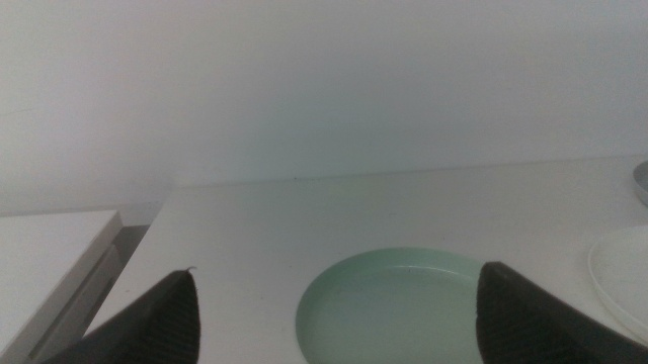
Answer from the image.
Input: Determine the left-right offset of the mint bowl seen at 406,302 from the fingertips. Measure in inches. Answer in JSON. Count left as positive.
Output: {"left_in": -2.7}
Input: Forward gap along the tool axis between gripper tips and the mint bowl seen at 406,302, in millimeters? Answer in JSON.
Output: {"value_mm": 238}
